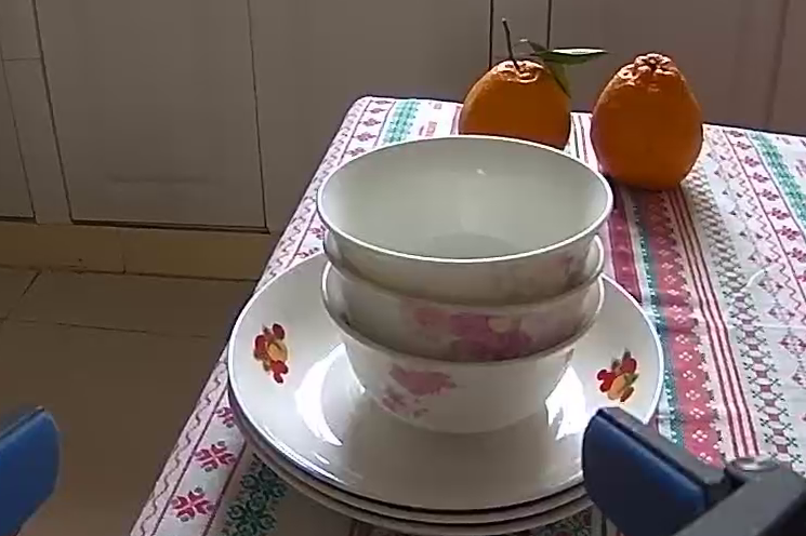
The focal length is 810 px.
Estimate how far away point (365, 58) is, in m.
1.225
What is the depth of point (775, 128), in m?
1.154
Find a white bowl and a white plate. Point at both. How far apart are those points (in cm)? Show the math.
White bowl: pixel (428, 329), depth ≈ 26.8 cm
White plate: pixel (303, 402), depth ≈ 33.8 cm
Gap across the image ≈ 6.0 cm
Depth gap = 33.8 - 26.8 = 7.0 cm
Straight-line distance = √(gap across the image² + depth gap²) = √(6.0² + 7.0²) = 9.2 cm
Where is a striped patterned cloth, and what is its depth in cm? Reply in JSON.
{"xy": [802, 260], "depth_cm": 45.3}
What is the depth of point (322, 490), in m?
0.274
